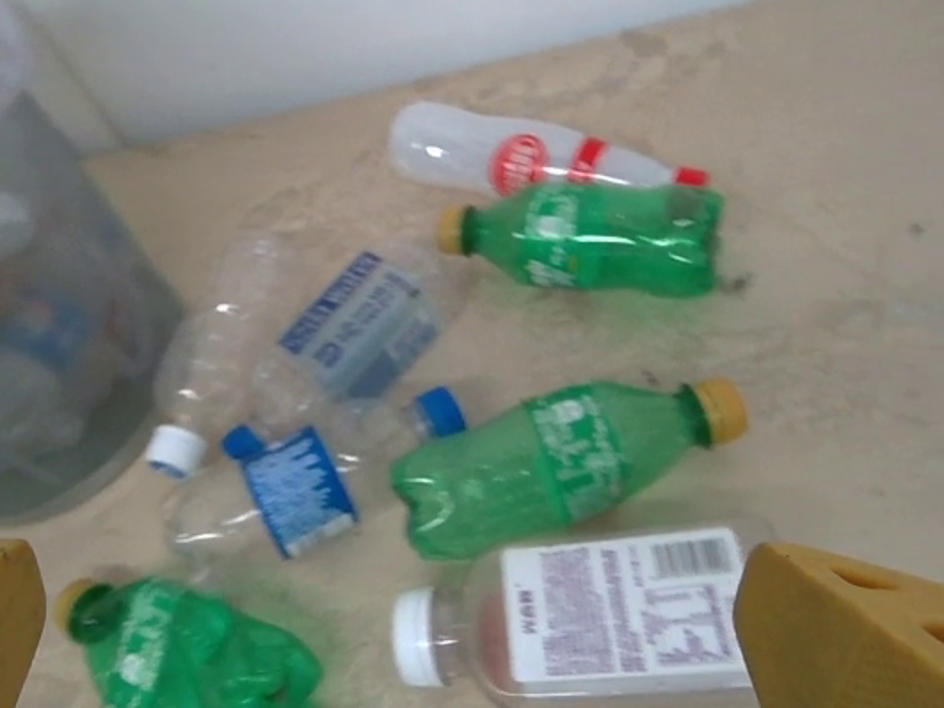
If a cursor moved straight across the picture from left to right, would it pass the white-capped bottle @ (216, 349) before the crushed green bottle @ (575, 450)?
Answer:
Yes
If the arm must approach the white-capped bottle @ (216, 349) from the side without crossing over the white-labelled bottle @ (562, 619) in the image, should it come from the right or left?
Answer:
Left
In a camera coordinate system whose z axis points into the scene, would the white-capped bottle @ (216, 349) sit at a lower z than the white-labelled bottle @ (562, 619)?
Answer:
No
Using a heat-style depth colormap where near is light and far is dark, would the white-labelled bottle @ (562, 619) or the white-capped bottle @ (216, 349) be the darker patch? Answer the white-labelled bottle @ (562, 619) or the white-capped bottle @ (216, 349).
Answer:
The white-capped bottle
